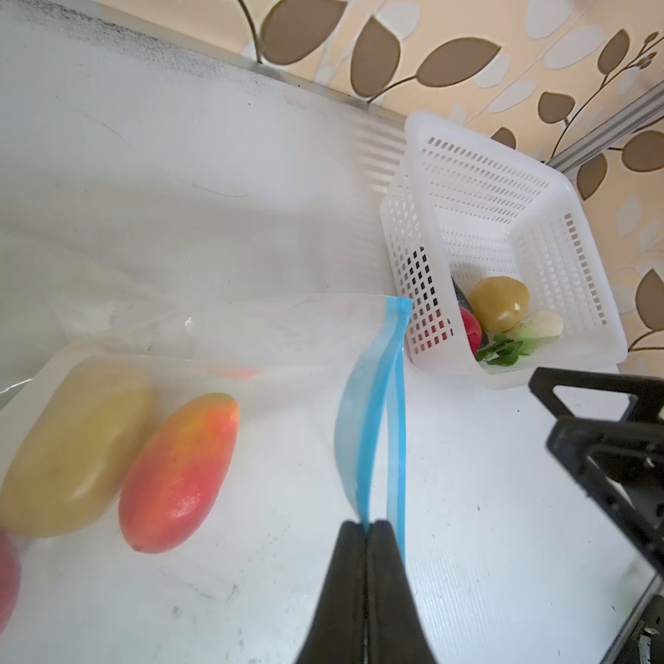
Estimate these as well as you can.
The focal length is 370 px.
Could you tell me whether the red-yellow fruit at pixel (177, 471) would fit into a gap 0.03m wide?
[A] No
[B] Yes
A

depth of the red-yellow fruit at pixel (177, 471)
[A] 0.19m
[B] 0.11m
A

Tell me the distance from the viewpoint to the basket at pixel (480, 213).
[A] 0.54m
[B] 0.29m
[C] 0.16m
A

